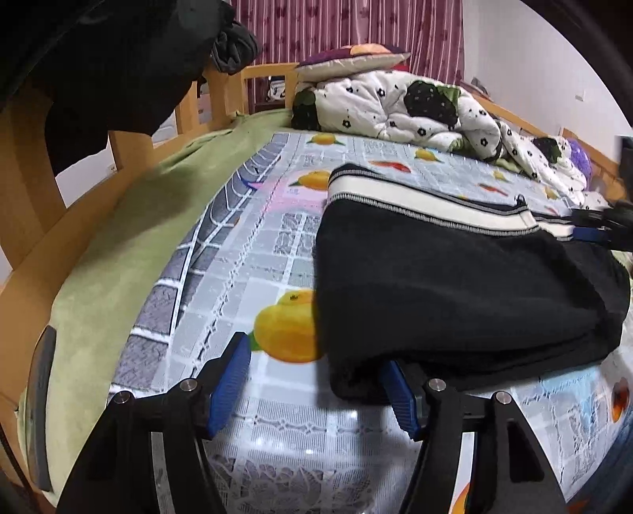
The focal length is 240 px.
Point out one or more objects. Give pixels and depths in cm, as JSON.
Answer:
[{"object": "green blanket", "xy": [118, 254], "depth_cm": 19.0}, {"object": "fruit-printed plastic sheet", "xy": [245, 276], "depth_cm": 18.5}]

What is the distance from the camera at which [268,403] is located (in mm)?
114

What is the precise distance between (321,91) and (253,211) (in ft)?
1.827

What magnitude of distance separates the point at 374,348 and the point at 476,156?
31.57 inches

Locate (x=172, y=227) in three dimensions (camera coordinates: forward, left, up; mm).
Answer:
(233, 154, 53)

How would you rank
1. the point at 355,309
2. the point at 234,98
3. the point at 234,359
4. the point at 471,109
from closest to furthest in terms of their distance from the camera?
the point at 234,359 → the point at 355,309 → the point at 471,109 → the point at 234,98

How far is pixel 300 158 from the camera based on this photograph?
41.1 cm

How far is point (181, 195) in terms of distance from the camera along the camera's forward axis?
29.8cm

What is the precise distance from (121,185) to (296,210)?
29.9cm

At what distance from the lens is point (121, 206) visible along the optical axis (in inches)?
10.35

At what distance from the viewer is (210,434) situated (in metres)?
0.060

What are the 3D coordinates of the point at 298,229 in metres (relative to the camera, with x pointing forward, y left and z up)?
(0.241, 0.014, 0.045)

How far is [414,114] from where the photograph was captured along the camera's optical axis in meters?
0.530

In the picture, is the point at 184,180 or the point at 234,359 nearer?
the point at 234,359

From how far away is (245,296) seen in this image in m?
0.170

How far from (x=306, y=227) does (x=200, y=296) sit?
12.8cm

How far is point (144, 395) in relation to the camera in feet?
0.321

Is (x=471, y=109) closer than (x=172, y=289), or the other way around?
(x=172, y=289)
